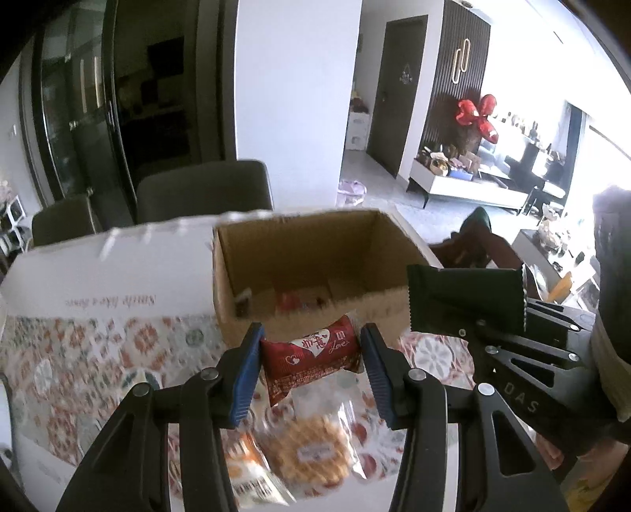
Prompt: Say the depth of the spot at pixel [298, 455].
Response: 0.209 m

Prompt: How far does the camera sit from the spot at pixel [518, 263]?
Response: 0.432 m

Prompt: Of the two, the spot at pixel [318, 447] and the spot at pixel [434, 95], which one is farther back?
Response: the spot at pixel [434, 95]

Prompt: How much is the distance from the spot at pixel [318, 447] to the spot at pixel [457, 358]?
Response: 0.265 m

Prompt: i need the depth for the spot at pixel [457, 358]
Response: 0.332 m

